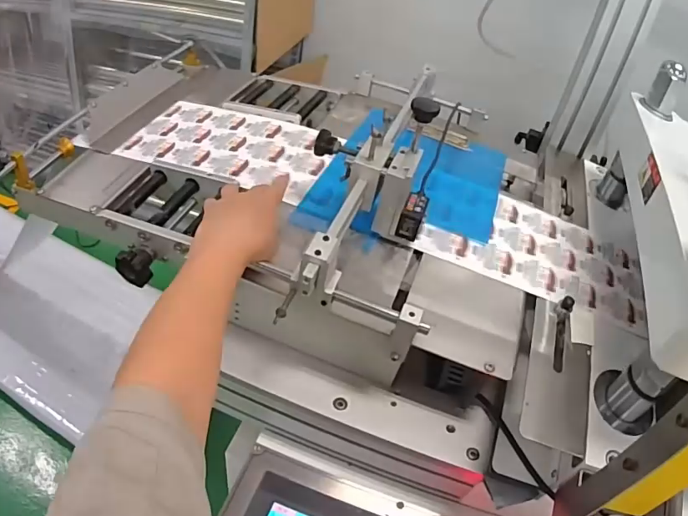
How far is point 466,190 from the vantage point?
2.255ft

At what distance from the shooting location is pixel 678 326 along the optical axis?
0.388 metres

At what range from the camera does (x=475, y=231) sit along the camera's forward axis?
62.9 centimetres

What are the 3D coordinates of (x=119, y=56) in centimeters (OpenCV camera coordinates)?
(-75.2, -68.3, 152.3)

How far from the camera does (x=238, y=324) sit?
0.565m

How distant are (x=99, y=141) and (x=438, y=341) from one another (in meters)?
0.549

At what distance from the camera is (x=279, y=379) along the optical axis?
1.745 ft

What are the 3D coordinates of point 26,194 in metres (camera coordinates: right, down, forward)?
(-0.427, -0.089, 0.596)

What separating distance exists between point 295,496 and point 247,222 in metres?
0.301

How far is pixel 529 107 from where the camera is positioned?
1.934 meters

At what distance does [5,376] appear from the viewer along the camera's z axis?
53.33 inches

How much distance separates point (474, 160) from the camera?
74.4 centimetres

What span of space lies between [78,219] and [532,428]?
56.0 cm

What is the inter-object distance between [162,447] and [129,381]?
0.077 m

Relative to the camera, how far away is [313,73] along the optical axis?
5.319 ft

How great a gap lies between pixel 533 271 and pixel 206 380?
0.418 metres

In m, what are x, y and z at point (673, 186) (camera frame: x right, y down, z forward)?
(0.361, -0.080, 0.478)
